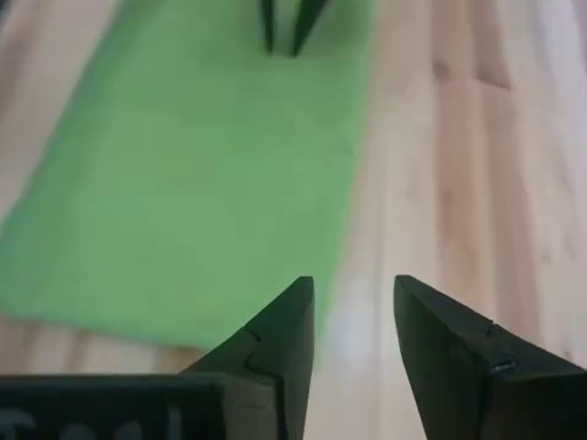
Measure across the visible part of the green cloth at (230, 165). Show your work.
True size ≈ 19.3 cm
Edges: (54, 136), (350, 185)
Size in pixels = √((350 - 54)² + (185 - 136)²) = 300 px
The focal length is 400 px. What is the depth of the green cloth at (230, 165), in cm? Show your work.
Depth = focal length · true size / size in pixels = 400 · 19.3 / 300 = 25.7 cm
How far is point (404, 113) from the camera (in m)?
0.320
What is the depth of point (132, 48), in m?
0.279
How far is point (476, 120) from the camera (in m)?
0.336
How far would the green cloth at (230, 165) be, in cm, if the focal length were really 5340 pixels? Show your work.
Depth = focal length · true size / size in pixels = 5340 · 19.3 / 300 = 343.5 cm
